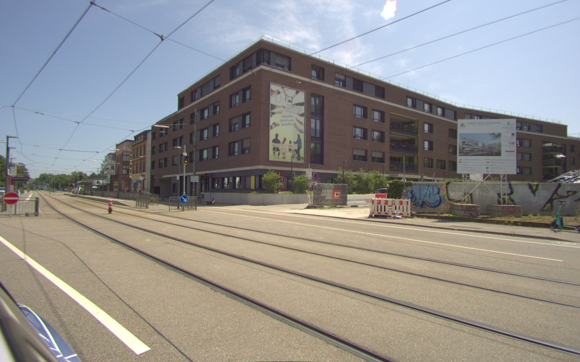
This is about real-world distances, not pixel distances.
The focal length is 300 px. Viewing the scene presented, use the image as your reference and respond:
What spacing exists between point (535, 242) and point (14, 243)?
15298 millimetres

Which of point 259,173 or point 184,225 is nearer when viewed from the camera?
point 184,225

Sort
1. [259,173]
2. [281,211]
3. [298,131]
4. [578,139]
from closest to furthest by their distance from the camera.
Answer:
[281,211] < [259,173] < [298,131] < [578,139]

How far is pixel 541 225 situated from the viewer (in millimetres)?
13150

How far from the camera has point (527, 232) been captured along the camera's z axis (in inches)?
470

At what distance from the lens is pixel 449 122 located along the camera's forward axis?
54.8 metres

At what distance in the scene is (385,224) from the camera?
1500cm

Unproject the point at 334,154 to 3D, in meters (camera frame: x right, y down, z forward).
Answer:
(6.19, -3.14, 38.11)

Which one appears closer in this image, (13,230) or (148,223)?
(13,230)

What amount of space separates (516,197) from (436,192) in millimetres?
4282

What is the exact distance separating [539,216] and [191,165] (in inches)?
1618

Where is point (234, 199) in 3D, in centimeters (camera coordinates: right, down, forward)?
(-569, 215, 3354)

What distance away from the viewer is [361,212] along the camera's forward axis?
69.5 feet

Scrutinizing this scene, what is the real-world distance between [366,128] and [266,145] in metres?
16.5

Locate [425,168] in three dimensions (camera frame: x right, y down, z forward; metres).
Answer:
(23.22, -1.92, 50.04)

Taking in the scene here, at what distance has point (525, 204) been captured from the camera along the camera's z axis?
17172 millimetres

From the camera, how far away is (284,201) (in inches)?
1223

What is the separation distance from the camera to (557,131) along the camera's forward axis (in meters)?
68.0

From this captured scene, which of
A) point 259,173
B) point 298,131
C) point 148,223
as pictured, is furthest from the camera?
point 298,131

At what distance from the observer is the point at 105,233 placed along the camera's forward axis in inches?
401

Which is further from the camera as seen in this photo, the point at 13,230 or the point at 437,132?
the point at 437,132

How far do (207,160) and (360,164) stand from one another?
20754mm

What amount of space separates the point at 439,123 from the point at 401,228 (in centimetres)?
4684
